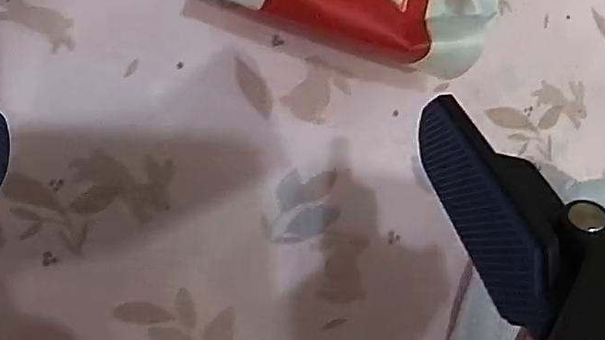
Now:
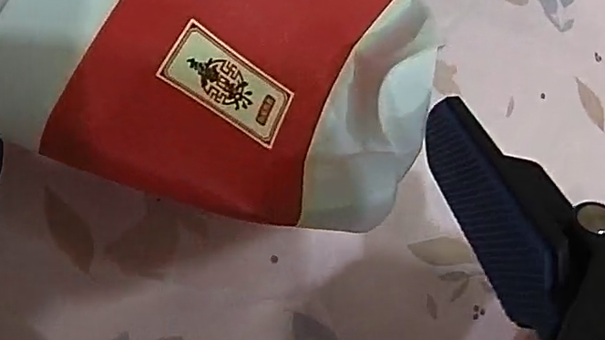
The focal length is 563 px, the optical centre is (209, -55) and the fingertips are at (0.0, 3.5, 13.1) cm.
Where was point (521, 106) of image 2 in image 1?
[553, 21]
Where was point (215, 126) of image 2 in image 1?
out of view
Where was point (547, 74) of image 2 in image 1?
[570, 2]
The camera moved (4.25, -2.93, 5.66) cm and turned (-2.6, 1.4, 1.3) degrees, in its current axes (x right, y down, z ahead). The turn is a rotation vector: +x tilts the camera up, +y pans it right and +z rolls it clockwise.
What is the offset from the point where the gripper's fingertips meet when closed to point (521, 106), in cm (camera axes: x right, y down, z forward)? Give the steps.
In image 1: (553, 21)
Lens distortion: too large to triangulate
Estimated depth ~ 14.6 cm
Right of the camera ~ 9.4 cm
Down from the camera ~ 4.8 cm
From the fingertips = (right, down, depth) - fingertips = (9.4, 4.8, 14.6) - (0.0, 3.5, 13.1) = (9.4, 1.3, 1.5) cm
Between the fingers? no
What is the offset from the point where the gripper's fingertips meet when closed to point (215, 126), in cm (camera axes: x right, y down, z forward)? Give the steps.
In image 1: out of view, so can't triangulate
Estimated depth ~ 10.2 cm
Right of the camera = (x - centre x) * depth / focal length = (215 - 209) * 10.2 / 563 = 0.1 cm
Down from the camera = (y - centre y) * depth / focal length = (126 - (-55)) * 10.2 / 563 = 3.3 cm
From the fingertips = (right, down, depth) - fingertips = (0.1, 3.3, 10.2) - (0.0, 3.5, 13.1) = (0.1, -0.2, -2.9) cm
Between the fingers? maybe
